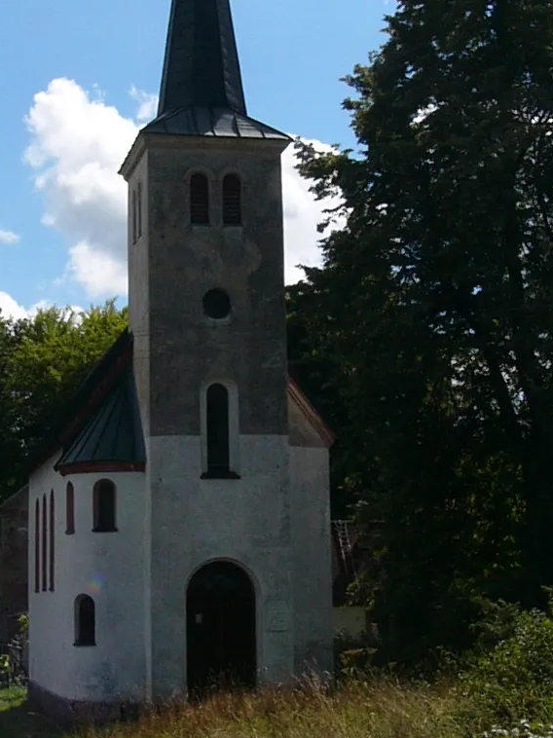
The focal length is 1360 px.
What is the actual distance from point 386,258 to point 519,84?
4.56 metres

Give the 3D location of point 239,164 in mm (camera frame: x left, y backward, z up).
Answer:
(765, -28435, 4310)

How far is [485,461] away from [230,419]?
5.56m

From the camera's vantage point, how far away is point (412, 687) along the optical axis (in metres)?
16.8

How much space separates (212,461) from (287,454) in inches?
59.8

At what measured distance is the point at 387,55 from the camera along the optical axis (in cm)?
3001

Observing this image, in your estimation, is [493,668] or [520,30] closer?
[493,668]

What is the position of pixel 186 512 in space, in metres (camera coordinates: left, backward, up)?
(1.78, -27.08, -2.81)

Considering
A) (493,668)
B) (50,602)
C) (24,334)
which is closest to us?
(493,668)

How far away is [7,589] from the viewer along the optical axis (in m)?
55.3

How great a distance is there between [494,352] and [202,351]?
598 cm

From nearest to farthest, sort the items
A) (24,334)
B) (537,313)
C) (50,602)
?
1. (537,313)
2. (50,602)
3. (24,334)

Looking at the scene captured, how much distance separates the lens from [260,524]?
89.8 ft

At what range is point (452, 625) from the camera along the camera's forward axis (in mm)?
26493

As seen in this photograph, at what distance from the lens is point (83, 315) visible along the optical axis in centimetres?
7260

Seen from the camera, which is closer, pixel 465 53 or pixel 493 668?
pixel 493 668

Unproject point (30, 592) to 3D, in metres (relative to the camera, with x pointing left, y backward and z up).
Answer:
(6.48, -36.33, -5.86)

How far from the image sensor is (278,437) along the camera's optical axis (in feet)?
90.6

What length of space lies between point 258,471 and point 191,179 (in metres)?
6.19

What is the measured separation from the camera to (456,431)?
94.8ft

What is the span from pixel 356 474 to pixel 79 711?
9.15 m

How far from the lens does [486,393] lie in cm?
2875
